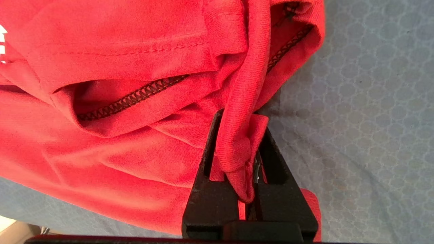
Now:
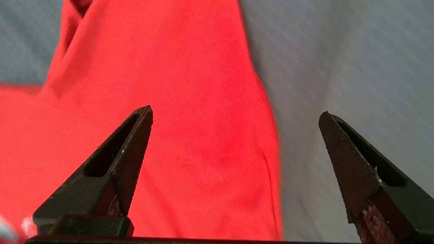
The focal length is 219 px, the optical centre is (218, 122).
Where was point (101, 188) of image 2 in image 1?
on the gripper
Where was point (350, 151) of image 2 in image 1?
on the gripper
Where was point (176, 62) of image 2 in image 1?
out of view
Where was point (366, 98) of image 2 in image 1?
out of view
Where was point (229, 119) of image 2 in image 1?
out of view
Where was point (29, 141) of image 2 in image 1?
out of view
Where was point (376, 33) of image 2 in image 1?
out of view
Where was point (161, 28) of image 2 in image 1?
out of view
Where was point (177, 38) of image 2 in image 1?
out of view
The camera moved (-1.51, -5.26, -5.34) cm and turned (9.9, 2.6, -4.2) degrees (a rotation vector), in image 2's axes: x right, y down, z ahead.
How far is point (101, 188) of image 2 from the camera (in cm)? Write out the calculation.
Same point in image 1: it moves with the camera, so can't triangulate
Estimated depth ≈ 6.7 cm
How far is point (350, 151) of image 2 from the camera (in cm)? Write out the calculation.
Same point in image 1: it moves with the camera, so can't triangulate
Estimated depth ≈ 8.7 cm
